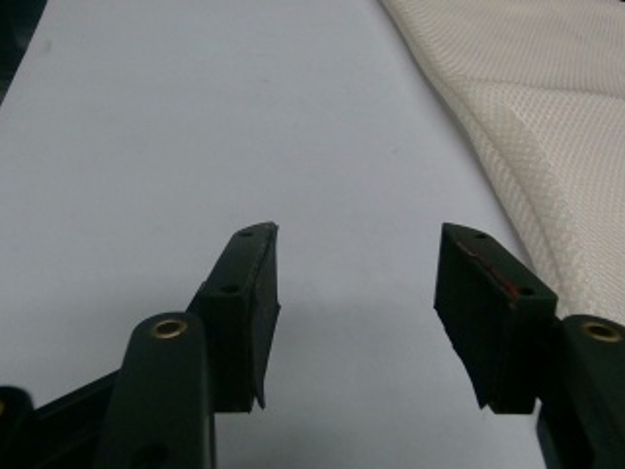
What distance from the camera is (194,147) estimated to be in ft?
0.625

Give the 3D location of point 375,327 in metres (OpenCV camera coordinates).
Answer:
(0.023, 0.033, 0.152)

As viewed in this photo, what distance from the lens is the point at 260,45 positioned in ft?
0.834

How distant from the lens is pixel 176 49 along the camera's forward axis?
235mm

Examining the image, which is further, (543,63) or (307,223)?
(543,63)

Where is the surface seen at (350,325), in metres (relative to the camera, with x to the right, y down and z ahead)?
(0.014, 0.032, 0.151)

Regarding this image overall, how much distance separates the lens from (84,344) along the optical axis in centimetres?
12.9

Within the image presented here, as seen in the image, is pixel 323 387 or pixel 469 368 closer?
pixel 469 368

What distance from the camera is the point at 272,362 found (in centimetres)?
13.7

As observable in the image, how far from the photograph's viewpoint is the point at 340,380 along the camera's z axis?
0.453 ft

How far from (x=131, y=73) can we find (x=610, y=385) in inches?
9.06

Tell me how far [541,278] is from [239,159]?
142 mm

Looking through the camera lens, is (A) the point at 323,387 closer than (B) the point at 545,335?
No

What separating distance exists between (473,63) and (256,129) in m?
0.171

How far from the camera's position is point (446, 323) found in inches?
3.86

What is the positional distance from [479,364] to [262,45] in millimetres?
230

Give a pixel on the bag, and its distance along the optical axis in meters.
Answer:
[610, 147], 0.241 meters

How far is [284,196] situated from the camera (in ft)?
0.599
